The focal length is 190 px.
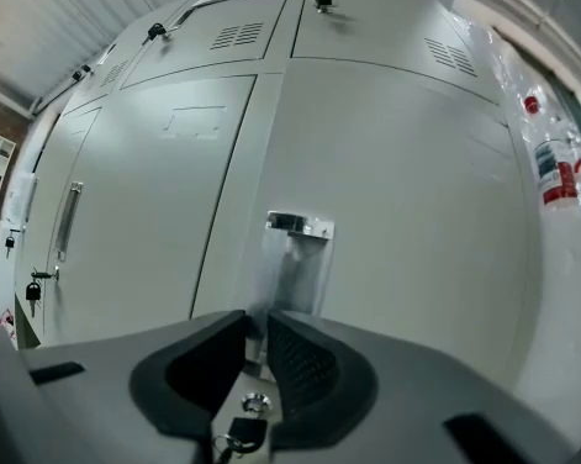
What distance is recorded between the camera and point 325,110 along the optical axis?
0.142 meters

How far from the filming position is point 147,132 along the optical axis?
15.3 cm

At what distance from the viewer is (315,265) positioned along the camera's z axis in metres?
0.129

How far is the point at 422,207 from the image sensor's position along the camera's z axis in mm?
127

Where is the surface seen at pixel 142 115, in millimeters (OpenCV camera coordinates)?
(-177, -144, 158)

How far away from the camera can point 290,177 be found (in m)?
0.135

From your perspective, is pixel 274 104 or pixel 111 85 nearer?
pixel 274 104

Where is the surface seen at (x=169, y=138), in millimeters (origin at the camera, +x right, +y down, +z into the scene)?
(-118, -94, 148)

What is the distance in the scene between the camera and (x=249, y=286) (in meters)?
0.125

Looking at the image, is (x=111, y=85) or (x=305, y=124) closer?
(x=305, y=124)

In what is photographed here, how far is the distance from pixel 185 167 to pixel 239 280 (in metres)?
0.109

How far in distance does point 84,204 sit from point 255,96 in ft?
0.797

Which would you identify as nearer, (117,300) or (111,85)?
(117,300)

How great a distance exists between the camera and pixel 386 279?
0.122 meters

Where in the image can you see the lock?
(254, 402)

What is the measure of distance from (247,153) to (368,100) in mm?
118

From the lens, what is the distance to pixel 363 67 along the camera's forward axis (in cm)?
14.8

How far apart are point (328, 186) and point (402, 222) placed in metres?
0.058

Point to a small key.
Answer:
(244, 433)
